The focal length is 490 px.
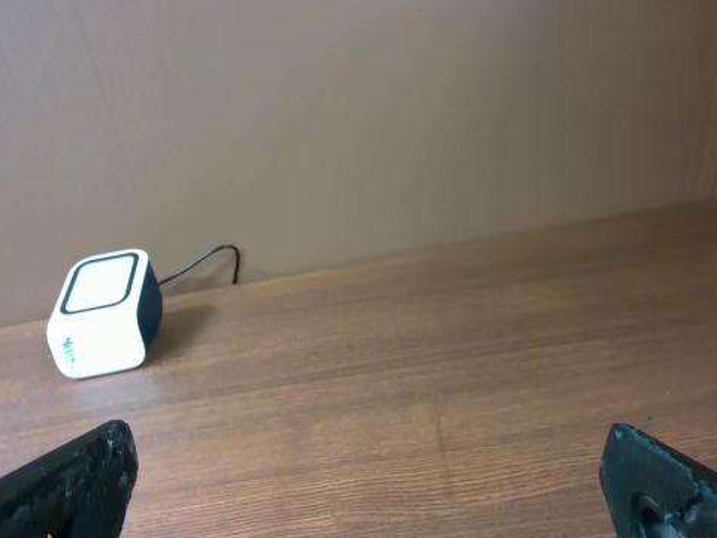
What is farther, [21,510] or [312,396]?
[312,396]

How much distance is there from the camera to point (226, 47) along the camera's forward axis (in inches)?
20.92

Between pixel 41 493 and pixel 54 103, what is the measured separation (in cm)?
60.0

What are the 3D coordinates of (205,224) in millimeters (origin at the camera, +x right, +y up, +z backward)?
(-192, 56, -614)

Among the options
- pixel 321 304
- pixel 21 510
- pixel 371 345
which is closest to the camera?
pixel 21 510

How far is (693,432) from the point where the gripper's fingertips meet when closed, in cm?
31.2

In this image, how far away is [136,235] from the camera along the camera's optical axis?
615mm

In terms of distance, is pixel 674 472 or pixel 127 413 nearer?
pixel 674 472

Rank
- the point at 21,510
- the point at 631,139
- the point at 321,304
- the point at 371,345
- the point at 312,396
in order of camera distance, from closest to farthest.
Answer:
the point at 21,510 < the point at 312,396 < the point at 371,345 < the point at 321,304 < the point at 631,139

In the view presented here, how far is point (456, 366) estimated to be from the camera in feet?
1.346

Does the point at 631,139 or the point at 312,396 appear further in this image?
the point at 631,139

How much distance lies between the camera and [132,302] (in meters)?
0.488

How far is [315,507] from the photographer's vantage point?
30.8cm

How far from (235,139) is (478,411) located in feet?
1.344

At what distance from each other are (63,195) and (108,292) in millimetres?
173

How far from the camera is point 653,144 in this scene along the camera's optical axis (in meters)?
0.603

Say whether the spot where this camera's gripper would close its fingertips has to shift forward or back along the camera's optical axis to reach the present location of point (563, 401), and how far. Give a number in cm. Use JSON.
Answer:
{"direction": "forward", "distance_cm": 25.8}

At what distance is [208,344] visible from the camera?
51.4cm

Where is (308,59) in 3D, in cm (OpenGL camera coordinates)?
(-5.5, 23.5, -54.1)

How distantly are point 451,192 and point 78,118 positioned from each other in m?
0.447

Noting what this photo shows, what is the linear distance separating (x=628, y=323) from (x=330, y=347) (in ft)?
0.893

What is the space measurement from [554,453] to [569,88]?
441 mm

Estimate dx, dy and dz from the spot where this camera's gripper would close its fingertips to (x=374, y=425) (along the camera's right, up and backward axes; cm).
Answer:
(1.0, -8.3, -27.1)

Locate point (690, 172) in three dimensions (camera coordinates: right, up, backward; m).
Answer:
(0.436, 0.126, -0.620)

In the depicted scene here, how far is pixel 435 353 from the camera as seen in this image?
0.433m

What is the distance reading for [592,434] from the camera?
32.1 centimetres

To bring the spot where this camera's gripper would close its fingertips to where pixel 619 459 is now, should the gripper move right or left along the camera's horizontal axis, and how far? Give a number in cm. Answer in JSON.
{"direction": "right", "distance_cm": 4.6}
